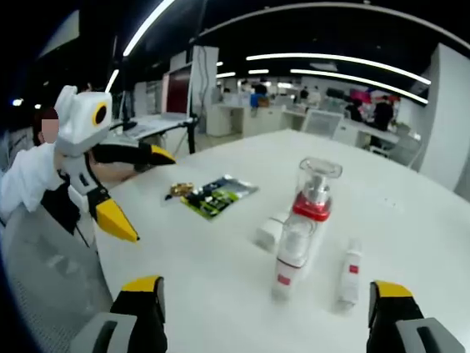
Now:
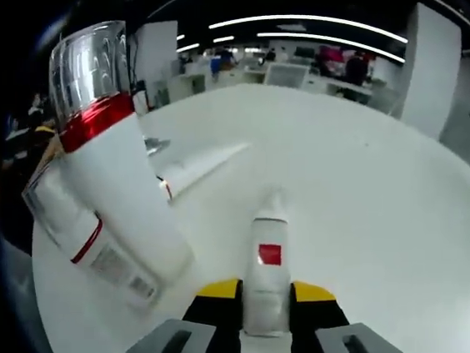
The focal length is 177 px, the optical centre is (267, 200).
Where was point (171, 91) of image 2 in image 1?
[209, 117]
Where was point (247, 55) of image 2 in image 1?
[280, 90]
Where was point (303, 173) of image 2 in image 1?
[357, 226]
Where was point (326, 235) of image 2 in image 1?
[371, 262]
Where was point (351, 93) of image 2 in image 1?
[378, 140]
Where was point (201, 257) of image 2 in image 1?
[312, 271]
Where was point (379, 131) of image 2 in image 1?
[403, 189]
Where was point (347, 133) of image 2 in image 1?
[380, 193]
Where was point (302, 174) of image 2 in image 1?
[356, 227]
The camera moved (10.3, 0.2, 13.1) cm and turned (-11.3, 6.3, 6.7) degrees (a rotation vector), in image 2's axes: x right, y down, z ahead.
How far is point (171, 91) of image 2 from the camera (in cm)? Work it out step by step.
In image 1: (209, 117)
Lens distortion: too large to triangulate
Estimated depth ≈ 258.7 cm
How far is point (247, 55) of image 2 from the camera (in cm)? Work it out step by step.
In image 1: (280, 90)
Lens distortion: too large to triangulate
Estimated depth ≈ 317.8 cm
